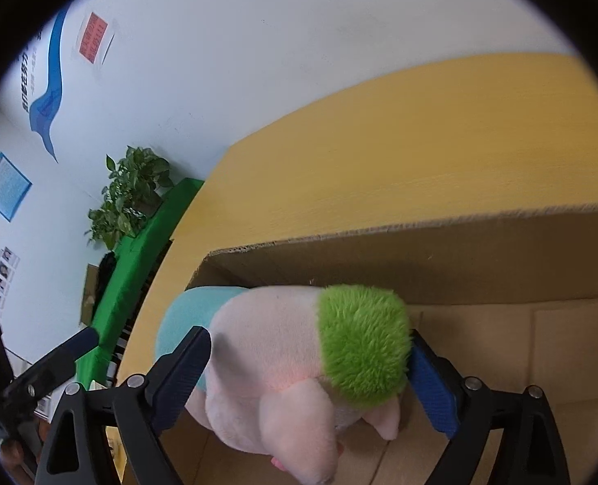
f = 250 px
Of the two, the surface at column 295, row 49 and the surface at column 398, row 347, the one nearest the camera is the surface at column 398, row 347.
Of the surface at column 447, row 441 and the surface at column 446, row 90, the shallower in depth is the surface at column 447, row 441.
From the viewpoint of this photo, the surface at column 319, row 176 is three hundred thirty-three millimetres away.
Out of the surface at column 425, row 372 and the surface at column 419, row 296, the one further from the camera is the surface at column 419, row 296.
